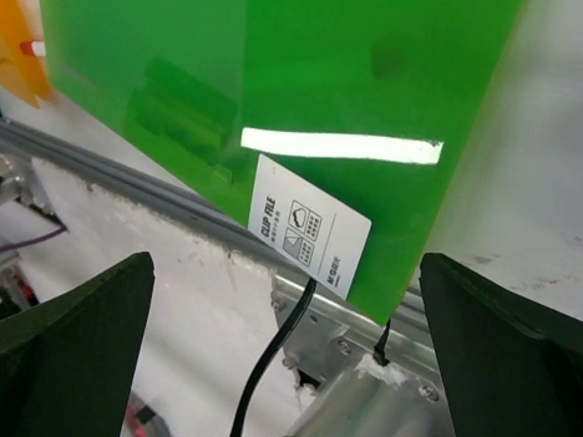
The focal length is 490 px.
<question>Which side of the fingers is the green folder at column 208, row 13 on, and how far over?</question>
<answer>left: 39mm</answer>
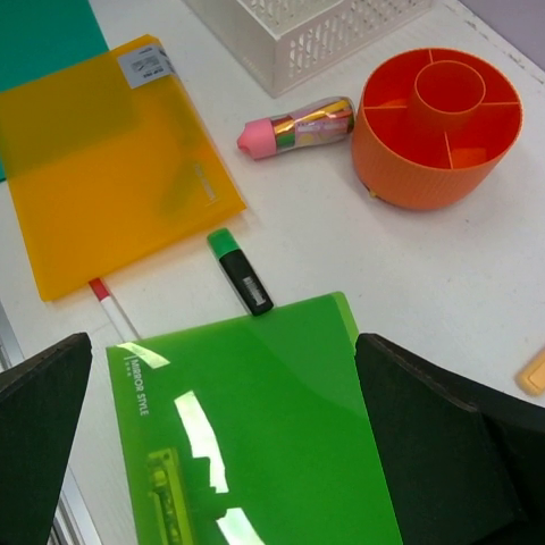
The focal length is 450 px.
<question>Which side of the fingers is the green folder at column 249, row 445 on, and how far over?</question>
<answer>right: 22mm</answer>
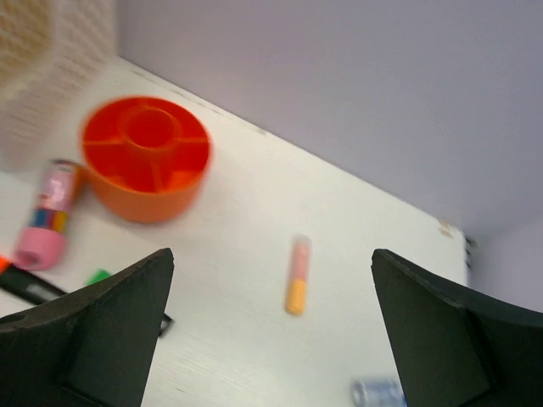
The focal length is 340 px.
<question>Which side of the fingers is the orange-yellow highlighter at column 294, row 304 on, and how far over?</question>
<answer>right: 28mm</answer>
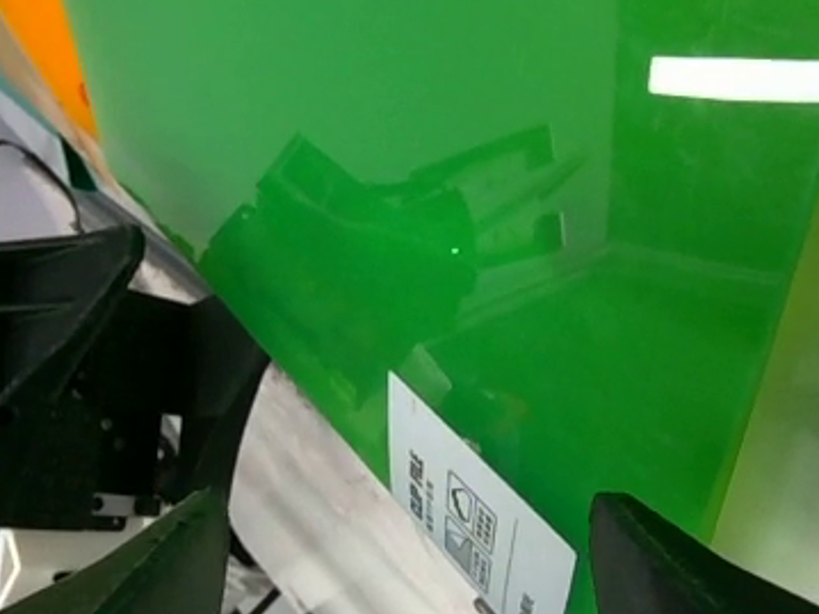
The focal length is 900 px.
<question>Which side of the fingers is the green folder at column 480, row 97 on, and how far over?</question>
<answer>right: 13mm</answer>
